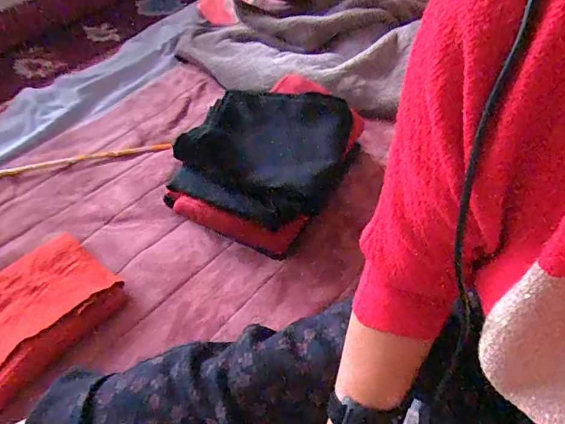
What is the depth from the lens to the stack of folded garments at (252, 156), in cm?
74.4
